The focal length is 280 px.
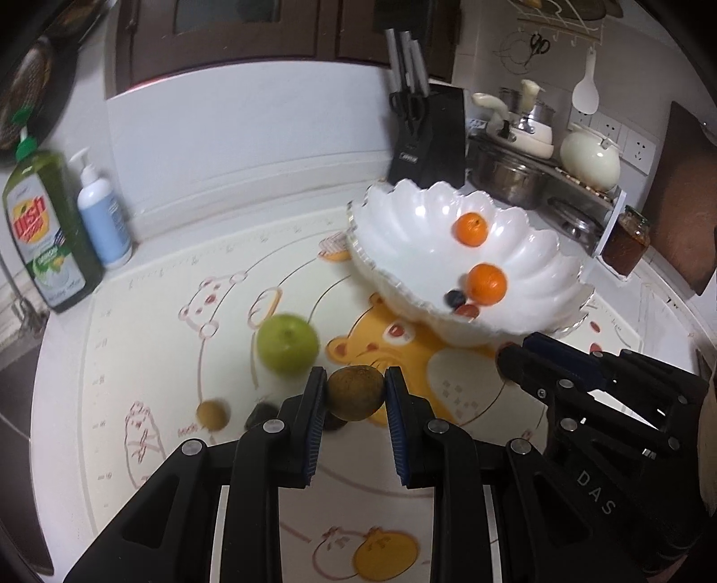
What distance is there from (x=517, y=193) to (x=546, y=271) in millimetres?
335

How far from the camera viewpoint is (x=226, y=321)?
0.810 ft

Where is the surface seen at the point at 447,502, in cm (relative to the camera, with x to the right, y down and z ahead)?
(2.2, 4.6, 5.0)

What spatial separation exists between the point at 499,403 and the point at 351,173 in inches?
18.84

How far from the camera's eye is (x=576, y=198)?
526 millimetres

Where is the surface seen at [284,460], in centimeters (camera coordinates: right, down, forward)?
(-2.0, 4.5, 6.8)

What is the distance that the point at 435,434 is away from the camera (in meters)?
0.074

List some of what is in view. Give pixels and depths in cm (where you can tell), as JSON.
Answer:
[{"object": "white pump bottle", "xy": [101, 215]}, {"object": "small brown fruit", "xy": [212, 413], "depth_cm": 16.3}, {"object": "black knife block", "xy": [426, 135], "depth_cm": 42.2}, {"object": "bear-print mat", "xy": [148, 350], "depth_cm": 21.1}, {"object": "jar", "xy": [625, 245]}, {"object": "green apple", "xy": [287, 343], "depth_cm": 18.6}]

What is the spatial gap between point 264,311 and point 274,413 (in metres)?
0.119

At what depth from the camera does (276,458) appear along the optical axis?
68mm

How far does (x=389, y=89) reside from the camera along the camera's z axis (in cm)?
42.3

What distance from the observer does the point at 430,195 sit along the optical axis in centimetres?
36.3

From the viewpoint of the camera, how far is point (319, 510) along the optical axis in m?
0.140

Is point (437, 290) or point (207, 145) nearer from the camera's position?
point (437, 290)

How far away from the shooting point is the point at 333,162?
0.479 metres

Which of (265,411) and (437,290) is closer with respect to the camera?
(265,411)

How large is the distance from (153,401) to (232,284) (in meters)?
0.153

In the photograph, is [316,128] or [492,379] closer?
[492,379]
